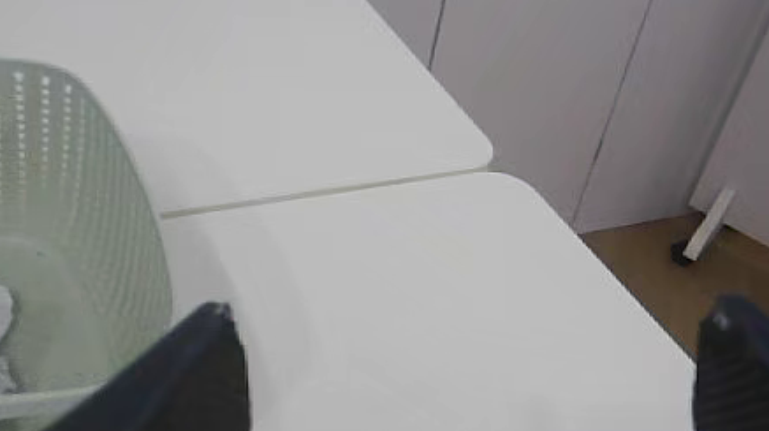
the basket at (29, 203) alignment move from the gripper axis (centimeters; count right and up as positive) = -21.2, -13.2
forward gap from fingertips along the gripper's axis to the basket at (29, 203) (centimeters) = 28.4
